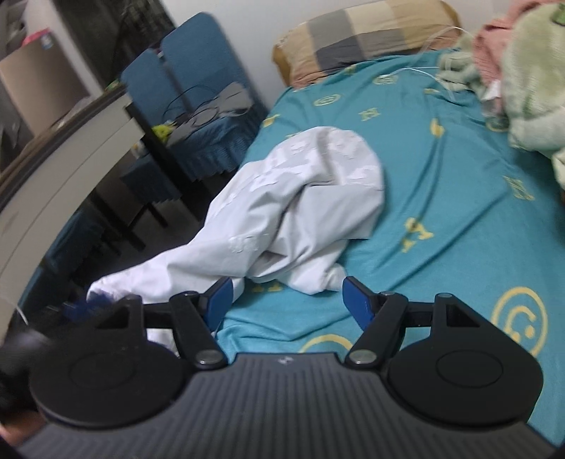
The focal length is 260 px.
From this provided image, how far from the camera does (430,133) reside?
39.7cm

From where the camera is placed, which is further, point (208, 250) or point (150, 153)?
point (150, 153)

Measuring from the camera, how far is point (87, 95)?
1.420m

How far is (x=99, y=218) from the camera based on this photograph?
1444 mm

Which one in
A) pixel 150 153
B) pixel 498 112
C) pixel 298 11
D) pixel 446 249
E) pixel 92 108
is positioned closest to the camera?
pixel 446 249

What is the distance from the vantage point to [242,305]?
0.311 m

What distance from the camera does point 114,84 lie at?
54.12 inches

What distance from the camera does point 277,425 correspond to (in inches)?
1.42

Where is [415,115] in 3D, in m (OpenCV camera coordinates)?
(0.259, -0.208, 0.458)

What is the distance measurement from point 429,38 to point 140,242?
1.795 meters

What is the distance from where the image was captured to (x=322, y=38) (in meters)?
0.827

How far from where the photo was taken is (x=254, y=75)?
4.036 feet

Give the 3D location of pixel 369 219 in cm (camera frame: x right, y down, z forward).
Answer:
(9.9, 0.1, 31.0)

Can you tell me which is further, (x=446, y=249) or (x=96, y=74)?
(x=96, y=74)

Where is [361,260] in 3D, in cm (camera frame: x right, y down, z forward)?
(8.5, 4.8, 29.2)

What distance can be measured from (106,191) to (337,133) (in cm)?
169.9

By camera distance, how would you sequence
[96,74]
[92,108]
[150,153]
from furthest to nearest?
[96,74]
[150,153]
[92,108]

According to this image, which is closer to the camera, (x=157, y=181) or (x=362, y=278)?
(x=362, y=278)

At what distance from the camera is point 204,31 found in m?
1.048

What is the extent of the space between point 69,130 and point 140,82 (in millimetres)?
962

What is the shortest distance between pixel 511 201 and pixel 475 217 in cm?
8.0

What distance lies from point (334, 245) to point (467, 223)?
0.165 metres

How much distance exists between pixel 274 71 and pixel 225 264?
121.2cm
